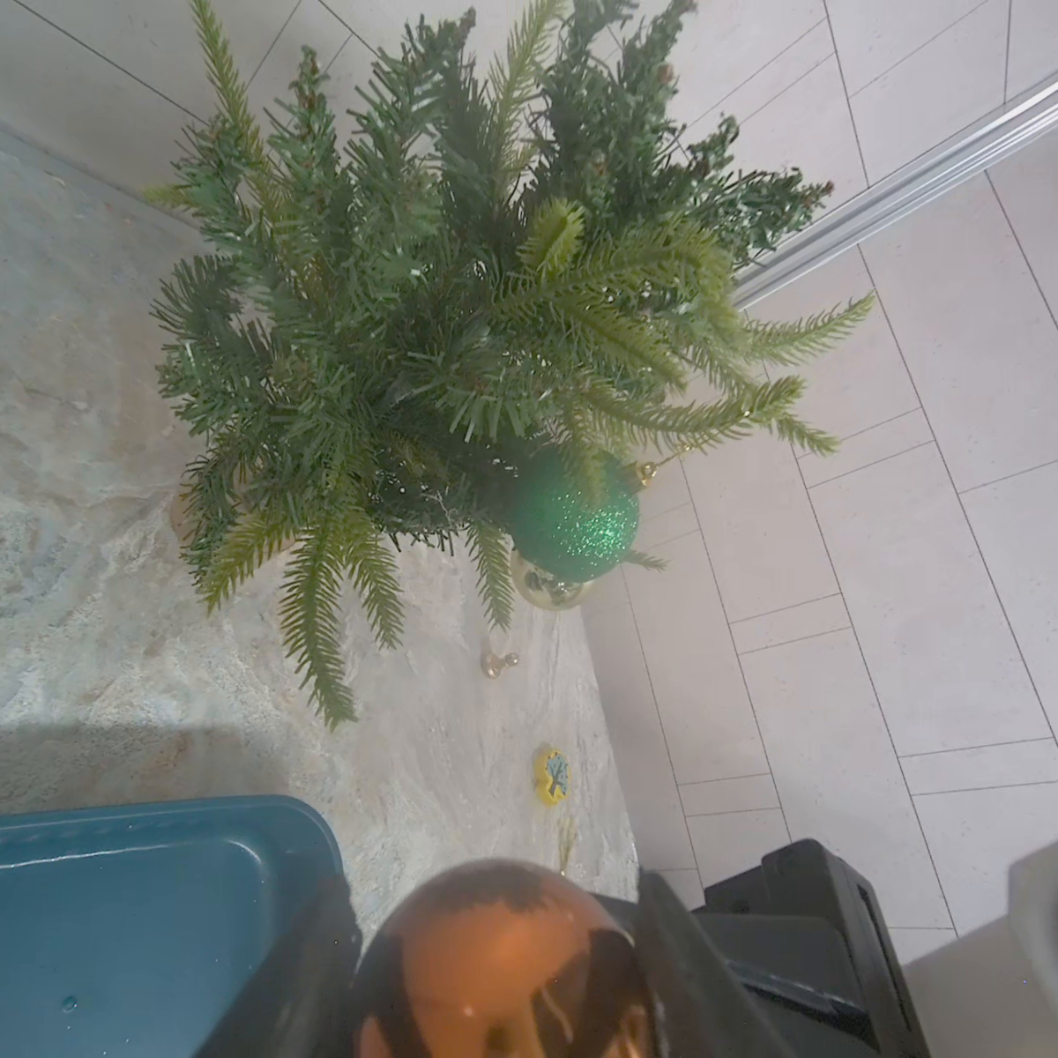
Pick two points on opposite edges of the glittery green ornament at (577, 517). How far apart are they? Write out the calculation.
True size ≈ 5.4 cm
Endpoints: (510, 511), (637, 523)
Apparent size = sqrt((637 - 510)^2 + (523 - 511)^2) = 128 px
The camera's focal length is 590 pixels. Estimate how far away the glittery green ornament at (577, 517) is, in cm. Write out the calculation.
Distance = focal length * true size / apparent size = 590 * 5.4 / 128 = 24.9 cm
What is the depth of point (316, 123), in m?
0.202
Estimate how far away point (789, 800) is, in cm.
69.9
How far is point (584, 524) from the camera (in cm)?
24.0
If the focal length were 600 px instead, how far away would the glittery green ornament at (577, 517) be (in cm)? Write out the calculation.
Distance = focal length * true size / apparent size = 600 * 5.4 / 128 = 25.3 cm
